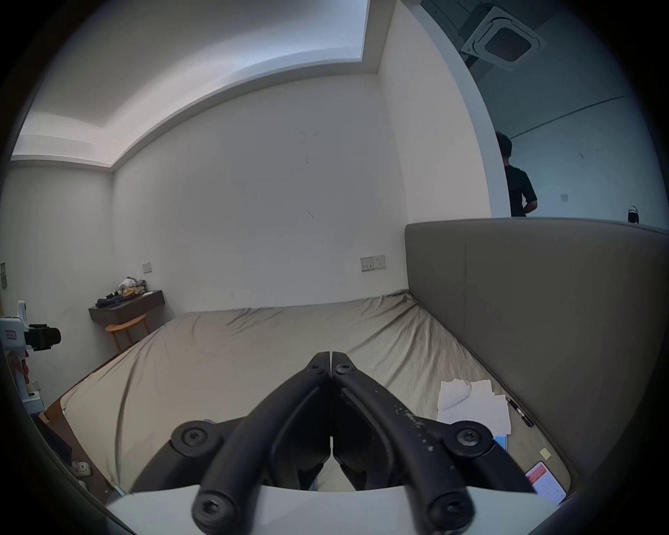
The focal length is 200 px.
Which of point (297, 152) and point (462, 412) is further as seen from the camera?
point (297, 152)

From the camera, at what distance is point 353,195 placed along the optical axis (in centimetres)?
131.2

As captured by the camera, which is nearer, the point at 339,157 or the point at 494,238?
the point at 494,238

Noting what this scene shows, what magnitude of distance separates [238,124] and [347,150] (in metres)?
0.948

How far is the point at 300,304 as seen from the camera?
145.7 cm

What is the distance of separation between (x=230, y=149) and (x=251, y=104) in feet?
1.461

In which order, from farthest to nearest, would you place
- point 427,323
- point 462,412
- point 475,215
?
1. point 427,323
2. point 475,215
3. point 462,412

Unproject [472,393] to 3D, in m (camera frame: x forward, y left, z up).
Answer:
(0.422, -0.416, -0.378)

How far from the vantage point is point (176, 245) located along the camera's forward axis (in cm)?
140.0

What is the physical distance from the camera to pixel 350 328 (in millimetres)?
1011

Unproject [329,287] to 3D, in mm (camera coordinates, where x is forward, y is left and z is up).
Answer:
(1428, 36, -143)

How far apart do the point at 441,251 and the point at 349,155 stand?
93.8 centimetres

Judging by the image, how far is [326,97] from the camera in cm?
117.0

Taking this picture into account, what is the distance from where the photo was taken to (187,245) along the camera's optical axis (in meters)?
1.398

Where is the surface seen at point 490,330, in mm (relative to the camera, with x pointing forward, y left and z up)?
(477, -492, -198)

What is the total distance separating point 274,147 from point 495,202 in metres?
1.423

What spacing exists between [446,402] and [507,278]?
1.260ft

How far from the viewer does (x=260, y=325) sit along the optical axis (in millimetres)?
1164

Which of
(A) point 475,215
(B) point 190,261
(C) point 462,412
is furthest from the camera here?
(B) point 190,261

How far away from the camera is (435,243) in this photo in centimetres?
85.2

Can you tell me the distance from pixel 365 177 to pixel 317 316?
3.270ft

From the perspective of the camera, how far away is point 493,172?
1.564ft

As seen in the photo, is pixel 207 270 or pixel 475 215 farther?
pixel 207 270
